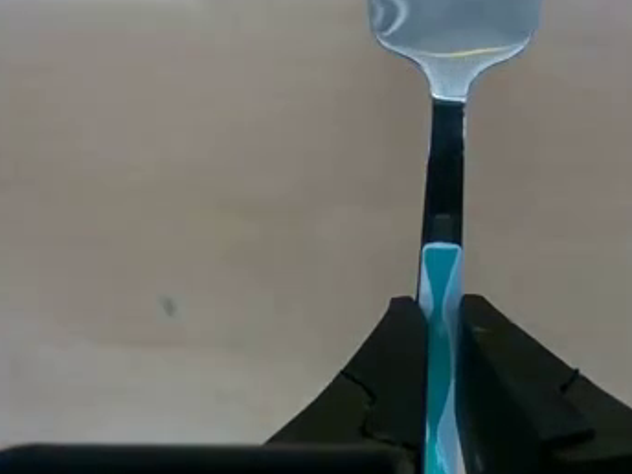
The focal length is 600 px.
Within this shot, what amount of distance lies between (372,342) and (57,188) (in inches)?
4.36

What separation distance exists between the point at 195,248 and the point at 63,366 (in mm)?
56

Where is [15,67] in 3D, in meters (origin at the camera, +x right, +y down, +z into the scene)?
(-0.073, -0.042, 0.150)

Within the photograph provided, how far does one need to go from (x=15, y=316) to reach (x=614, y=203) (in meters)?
0.16

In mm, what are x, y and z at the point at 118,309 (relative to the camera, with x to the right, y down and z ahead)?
(-54, 20, 170)

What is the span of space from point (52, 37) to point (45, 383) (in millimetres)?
98

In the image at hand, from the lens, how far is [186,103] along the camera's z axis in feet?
0.48

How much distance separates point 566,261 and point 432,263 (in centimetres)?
6.8

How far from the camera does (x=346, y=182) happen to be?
14.8 cm

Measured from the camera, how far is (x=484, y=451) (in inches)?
2.73

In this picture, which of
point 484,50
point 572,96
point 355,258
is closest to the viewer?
point 484,50

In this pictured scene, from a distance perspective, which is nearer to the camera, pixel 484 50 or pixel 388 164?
pixel 484 50

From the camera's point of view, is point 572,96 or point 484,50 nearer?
point 484,50

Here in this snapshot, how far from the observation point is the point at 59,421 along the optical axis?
185 millimetres

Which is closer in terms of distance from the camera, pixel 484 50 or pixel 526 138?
pixel 484 50

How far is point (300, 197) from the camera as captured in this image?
15.1 centimetres

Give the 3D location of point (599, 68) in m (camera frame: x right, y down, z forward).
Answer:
(0.065, -0.039, 0.130)

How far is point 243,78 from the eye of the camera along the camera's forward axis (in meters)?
0.14

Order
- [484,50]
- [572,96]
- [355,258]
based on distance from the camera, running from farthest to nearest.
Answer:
1. [355,258]
2. [572,96]
3. [484,50]

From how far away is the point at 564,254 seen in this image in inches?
5.76

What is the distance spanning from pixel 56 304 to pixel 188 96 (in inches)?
2.81

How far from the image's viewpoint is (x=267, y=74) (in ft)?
0.47

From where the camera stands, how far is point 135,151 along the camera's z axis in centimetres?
15.3
